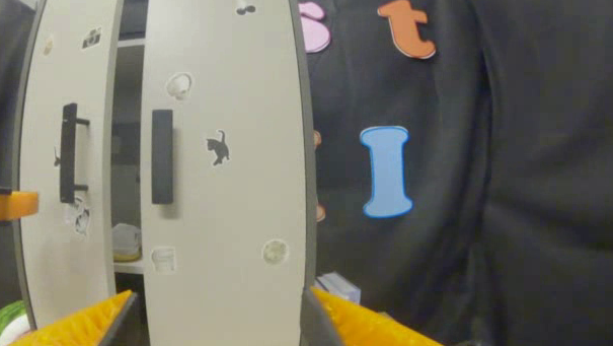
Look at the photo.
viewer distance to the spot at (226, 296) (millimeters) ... 469
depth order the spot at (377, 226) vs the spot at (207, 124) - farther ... spot at (377, 226)
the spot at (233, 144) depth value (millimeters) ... 487
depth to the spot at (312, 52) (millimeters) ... 1016
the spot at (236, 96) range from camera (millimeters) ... 493
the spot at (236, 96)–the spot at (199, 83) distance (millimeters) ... 66
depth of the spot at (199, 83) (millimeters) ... 480
